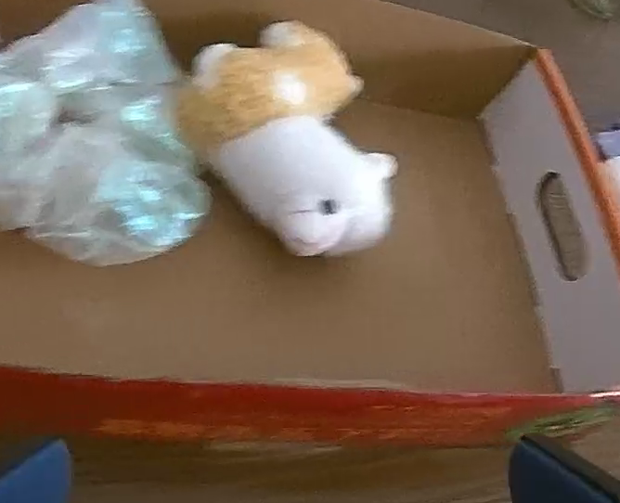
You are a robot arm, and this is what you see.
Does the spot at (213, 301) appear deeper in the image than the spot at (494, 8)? no
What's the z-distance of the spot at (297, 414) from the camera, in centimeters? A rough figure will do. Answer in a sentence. The spot at (297, 414) is at a depth of 25cm.
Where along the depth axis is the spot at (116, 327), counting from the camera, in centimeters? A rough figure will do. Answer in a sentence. From the viewpoint of this photo, the spot at (116, 327) is 29cm away.
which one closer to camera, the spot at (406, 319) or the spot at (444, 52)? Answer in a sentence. Between the spot at (444, 52) and the spot at (406, 319), the nearer to the camera turns out to be the spot at (406, 319).
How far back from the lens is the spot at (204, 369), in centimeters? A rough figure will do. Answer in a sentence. The spot at (204, 369) is at a depth of 30cm.
